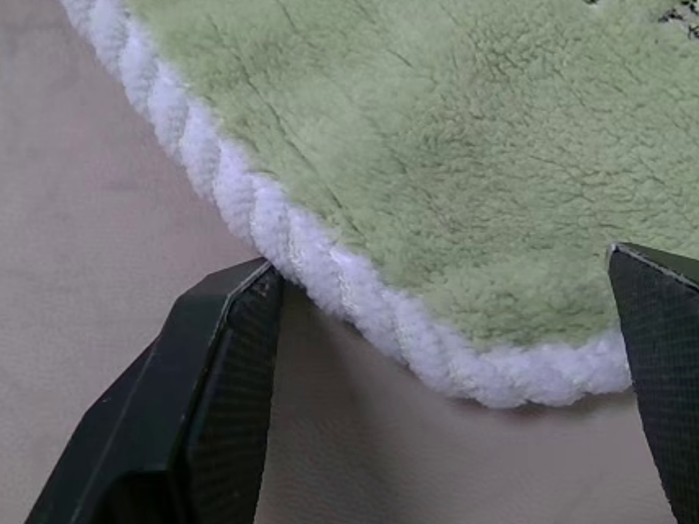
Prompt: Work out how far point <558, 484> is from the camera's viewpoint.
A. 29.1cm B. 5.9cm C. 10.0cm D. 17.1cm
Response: C.

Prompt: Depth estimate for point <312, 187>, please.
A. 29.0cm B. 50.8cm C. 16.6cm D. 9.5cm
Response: D.

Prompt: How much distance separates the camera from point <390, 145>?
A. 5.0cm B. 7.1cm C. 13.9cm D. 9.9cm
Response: D.

